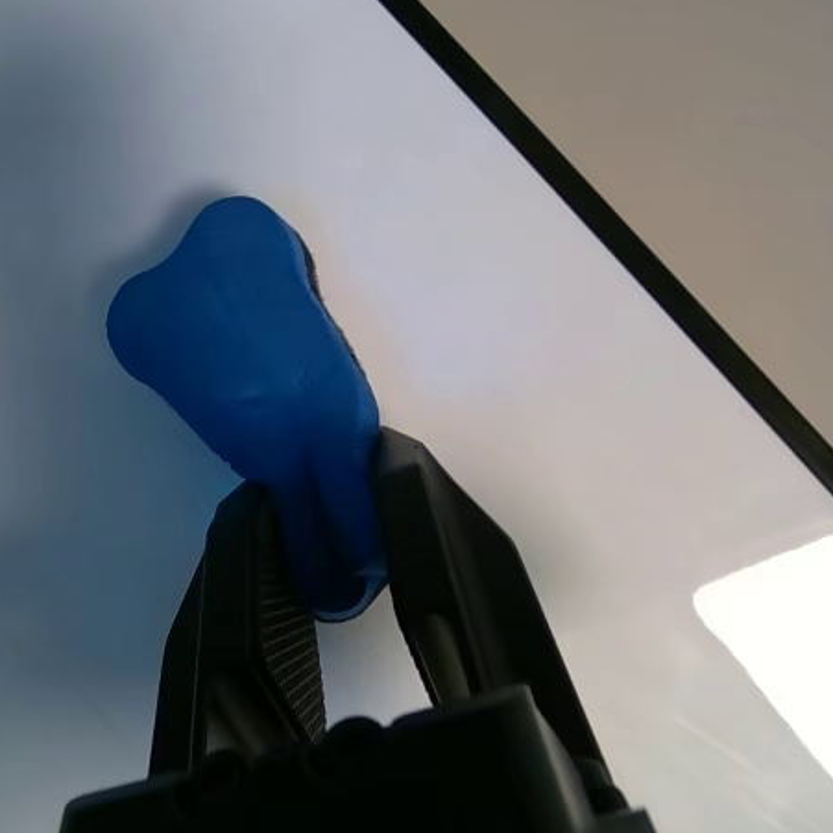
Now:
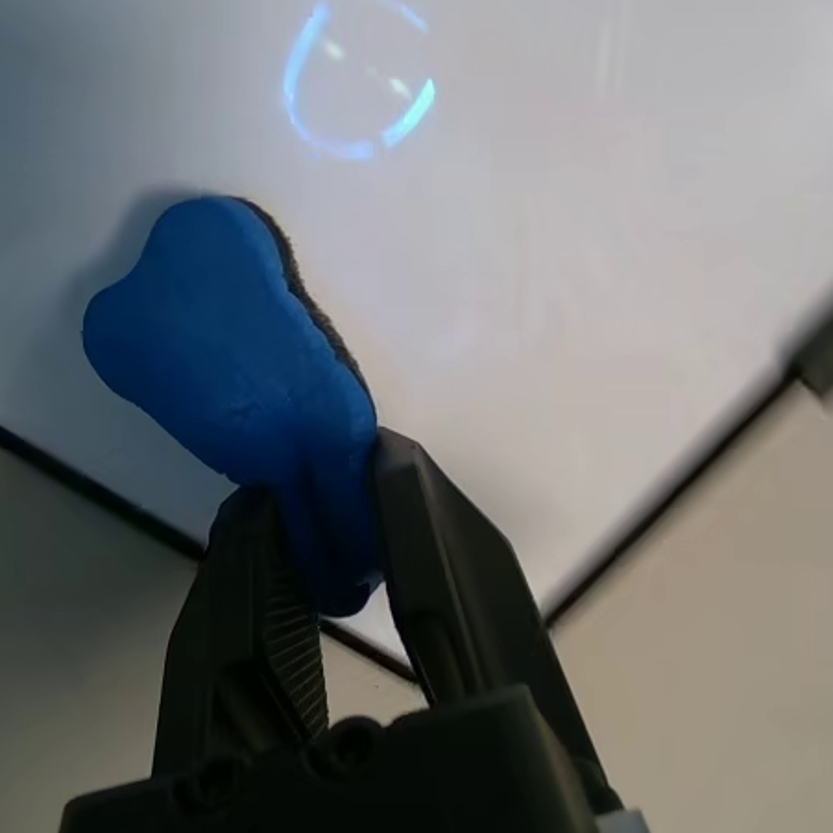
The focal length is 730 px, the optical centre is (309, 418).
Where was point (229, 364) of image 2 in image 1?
moved
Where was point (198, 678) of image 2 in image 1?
on the gripper
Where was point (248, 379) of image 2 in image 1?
moved
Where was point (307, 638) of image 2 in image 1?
on the gripper
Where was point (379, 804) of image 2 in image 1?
on the gripper
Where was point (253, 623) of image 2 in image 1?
on the gripper
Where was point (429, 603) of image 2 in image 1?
on the gripper
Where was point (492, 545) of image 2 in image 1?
on the gripper
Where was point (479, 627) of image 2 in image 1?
on the gripper
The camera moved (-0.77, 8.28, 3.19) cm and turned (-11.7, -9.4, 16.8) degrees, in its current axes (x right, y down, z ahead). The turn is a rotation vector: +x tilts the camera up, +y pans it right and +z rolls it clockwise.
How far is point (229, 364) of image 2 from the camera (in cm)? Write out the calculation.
Same point in image 1: it moved, so can't triangulate
Estimated depth ≈ 12.1 cm
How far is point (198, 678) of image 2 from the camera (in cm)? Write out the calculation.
Same point in image 1: it moves with the camera, so can't triangulate
Estimated depth ≈ 9.1 cm
